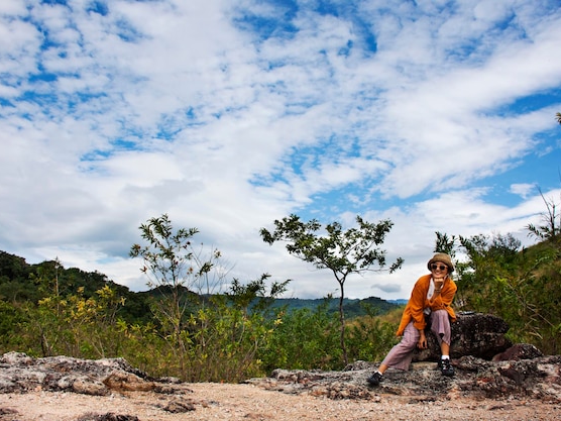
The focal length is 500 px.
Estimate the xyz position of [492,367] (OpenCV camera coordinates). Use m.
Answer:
(2.81, 2.08, 6.57)

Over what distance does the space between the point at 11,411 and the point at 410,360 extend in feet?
16.2

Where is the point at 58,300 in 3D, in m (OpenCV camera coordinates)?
(-3.73, 1.51, 8.52)

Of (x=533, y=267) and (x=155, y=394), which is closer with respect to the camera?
(x=155, y=394)

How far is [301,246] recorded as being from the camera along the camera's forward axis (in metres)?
11.4

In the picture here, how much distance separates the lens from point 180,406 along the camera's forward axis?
4978 mm

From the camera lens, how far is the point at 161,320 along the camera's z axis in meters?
8.08

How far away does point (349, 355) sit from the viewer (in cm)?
1120

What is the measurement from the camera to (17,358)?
253 inches

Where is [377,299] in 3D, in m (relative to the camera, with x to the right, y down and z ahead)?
(2.48, 2.26, 12.76)

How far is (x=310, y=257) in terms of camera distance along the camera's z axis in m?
11.4

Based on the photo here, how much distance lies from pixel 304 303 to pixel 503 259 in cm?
488

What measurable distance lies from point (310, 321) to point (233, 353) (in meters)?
3.46

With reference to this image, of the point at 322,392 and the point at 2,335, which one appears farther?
the point at 2,335

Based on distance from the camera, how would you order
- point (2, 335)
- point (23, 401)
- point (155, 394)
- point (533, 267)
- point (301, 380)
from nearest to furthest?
point (23, 401) < point (155, 394) < point (301, 380) < point (533, 267) < point (2, 335)

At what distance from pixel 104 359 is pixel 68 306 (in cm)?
272

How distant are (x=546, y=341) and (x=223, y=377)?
5.75 m

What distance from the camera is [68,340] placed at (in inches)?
334

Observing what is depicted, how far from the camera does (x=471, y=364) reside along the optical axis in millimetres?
6821

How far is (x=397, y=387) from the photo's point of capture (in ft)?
20.8

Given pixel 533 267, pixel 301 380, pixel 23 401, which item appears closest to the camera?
pixel 23 401

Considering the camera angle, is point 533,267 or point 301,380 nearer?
point 301,380

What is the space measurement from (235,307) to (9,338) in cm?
501
